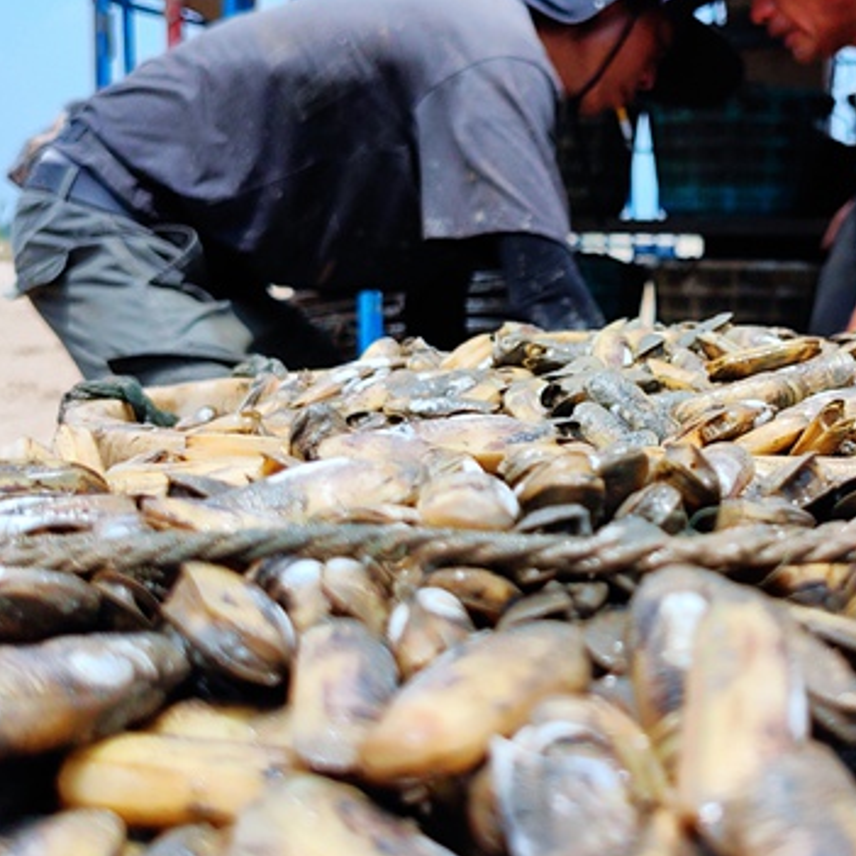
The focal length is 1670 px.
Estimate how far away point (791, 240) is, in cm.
229.2
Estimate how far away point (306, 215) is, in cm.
189.9
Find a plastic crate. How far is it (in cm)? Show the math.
Location: (752, 157)
Endpoints: (657, 159), (852, 152)
Span in pixels = √((852 − 657)² + (159 − 152)²) = 195 px
True span ≈ 26.9 cm
Distance = focal length × true span ÷ span in pixels = 1670 × 26.9 ÷ 195 = 230.4 cm
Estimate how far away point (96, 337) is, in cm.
178.8
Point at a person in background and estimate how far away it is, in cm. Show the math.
Location: (342, 159)
Endpoints: (20, 291), (688, 18)
Span in pixels = √((688 − 20)² + (291 − 18)²) = 722 px
True span ≈ 79.0 cm
Distance = focal length × true span ÷ span in pixels = 1670 × 79.0 ÷ 722 = 182.7 cm
